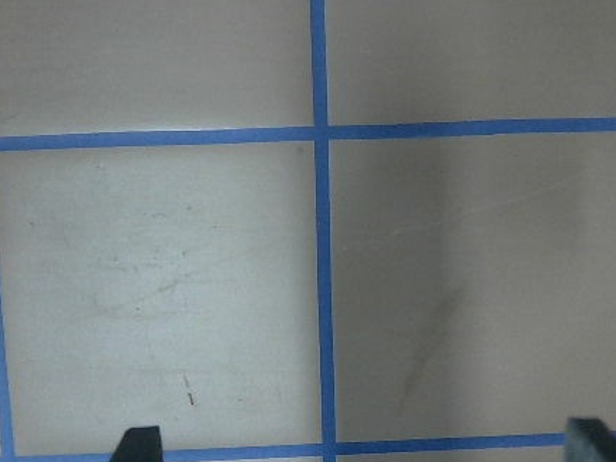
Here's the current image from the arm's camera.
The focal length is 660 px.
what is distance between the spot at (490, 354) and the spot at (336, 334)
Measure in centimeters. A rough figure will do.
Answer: about 12cm
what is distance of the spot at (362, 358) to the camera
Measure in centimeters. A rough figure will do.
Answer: about 49cm
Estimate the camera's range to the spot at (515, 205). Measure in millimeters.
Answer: about 473mm
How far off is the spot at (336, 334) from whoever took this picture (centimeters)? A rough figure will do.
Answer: about 49cm
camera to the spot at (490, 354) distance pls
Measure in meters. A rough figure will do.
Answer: about 0.49m
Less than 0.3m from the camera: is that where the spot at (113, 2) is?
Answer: nope
